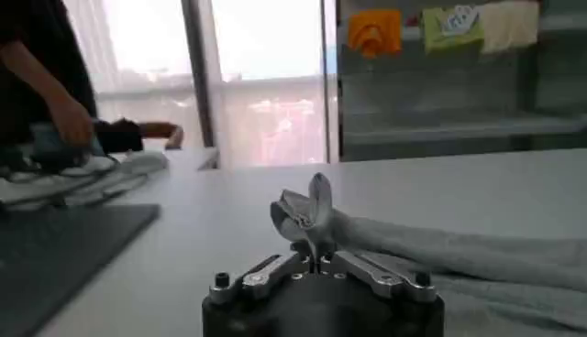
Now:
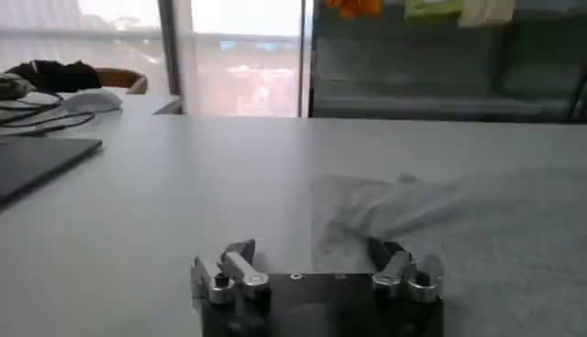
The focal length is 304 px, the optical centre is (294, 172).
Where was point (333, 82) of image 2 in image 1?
[359, 117]
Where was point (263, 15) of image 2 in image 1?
[287, 60]
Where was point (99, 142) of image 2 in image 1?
[158, 206]
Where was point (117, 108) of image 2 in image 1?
[165, 167]
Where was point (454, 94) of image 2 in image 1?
[485, 118]
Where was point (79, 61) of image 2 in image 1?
[123, 119]
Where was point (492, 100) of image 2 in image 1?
[528, 121]
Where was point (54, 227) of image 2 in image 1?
[136, 300]
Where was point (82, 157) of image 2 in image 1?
[147, 223]
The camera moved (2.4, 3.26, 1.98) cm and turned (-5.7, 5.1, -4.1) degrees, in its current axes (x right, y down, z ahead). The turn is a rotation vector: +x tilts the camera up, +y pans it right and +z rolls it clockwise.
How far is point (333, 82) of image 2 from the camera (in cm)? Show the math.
Match in image 1: (359, 117)
Lens distortion: small
With the camera's turn undone = (359, 117) rotated by (5.7, -5.1, 4.1) degrees = (337, 90)
Shift in y = 90 − 82 = 8 px, too small to triangulate
Depth ≈ 138.6 cm
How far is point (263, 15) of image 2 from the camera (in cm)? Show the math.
Match in image 1: (287, 60)
Lens distortion: small
With the camera's turn undone = (287, 60) rotated by (5.7, -5.1, 4.1) degrees = (268, 22)
Shift in y = 22 − 15 = 7 px, too small to triangulate
Depth ≈ 153.0 cm
